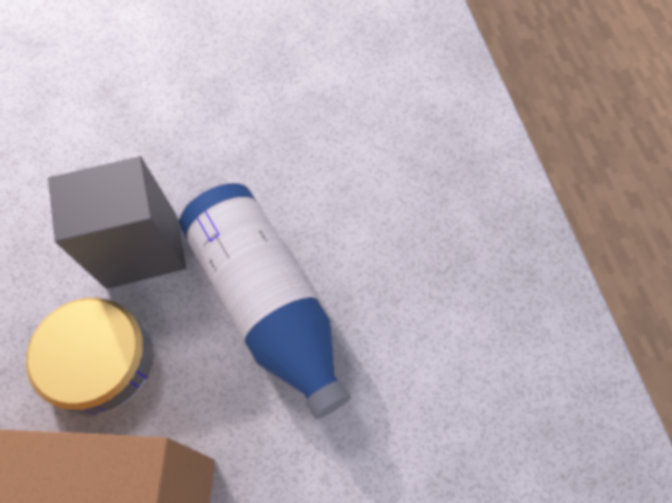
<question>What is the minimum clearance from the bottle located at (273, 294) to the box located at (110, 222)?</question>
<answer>roughly 0.7cm</answer>
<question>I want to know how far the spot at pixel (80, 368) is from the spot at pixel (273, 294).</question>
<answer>roughly 15.1cm</answer>
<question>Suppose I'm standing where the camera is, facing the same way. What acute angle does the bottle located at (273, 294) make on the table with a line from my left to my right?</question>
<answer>roughly 60 degrees</answer>
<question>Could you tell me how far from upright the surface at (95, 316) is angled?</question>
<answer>roughly 90 degrees</answer>
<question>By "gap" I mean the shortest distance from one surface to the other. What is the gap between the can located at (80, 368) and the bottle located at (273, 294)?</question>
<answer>roughly 6.2cm</answer>
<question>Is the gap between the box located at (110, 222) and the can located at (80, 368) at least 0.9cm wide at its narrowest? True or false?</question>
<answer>true</answer>
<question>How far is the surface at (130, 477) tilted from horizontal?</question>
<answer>roughly 0 degrees</answer>
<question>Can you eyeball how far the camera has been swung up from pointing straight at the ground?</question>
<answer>roughly 24 degrees</answer>
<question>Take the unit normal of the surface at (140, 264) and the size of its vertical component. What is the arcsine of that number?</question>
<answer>roughly 0 degrees</answer>
